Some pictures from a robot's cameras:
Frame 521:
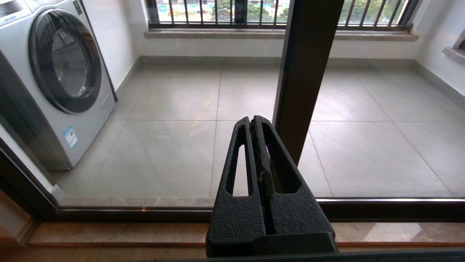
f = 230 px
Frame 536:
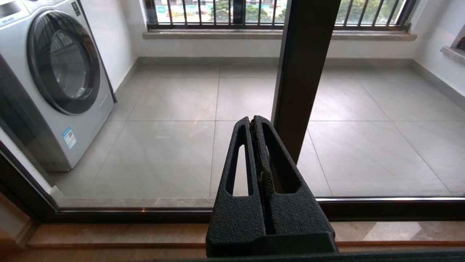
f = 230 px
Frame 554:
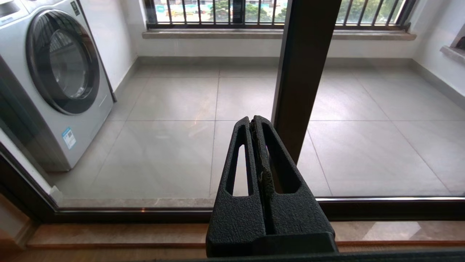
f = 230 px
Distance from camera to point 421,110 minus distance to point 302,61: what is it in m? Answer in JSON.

{"value_m": 1.1}

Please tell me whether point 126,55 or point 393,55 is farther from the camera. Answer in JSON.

{"value": "point 393,55"}

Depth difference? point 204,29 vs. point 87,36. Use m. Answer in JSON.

{"value_m": 0.9}

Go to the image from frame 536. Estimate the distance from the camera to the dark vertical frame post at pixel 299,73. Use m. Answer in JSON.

{"value_m": 0.5}

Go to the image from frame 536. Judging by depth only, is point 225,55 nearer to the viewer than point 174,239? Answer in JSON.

{"value": false}

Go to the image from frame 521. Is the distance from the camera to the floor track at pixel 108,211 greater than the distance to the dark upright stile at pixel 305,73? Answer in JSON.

{"value": true}

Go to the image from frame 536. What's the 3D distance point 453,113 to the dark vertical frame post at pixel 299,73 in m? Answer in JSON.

{"value_m": 1.8}

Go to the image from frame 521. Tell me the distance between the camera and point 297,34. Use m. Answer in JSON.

{"value_m": 0.5}

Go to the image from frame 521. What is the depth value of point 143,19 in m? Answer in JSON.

{"value_m": 2.0}

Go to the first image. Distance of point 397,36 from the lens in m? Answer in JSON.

{"value_m": 1.9}

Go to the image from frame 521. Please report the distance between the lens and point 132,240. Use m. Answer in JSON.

{"value_m": 0.9}

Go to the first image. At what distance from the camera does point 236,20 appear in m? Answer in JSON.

{"value_m": 2.1}

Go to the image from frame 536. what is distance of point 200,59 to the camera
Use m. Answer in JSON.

{"value_m": 2.2}

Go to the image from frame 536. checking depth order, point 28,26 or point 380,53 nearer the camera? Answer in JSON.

{"value": "point 28,26"}

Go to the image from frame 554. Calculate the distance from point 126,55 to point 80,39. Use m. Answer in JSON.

{"value_m": 0.6}

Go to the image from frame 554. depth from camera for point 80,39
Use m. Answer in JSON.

{"value_m": 1.1}

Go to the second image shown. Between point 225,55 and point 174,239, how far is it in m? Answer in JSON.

{"value_m": 1.7}

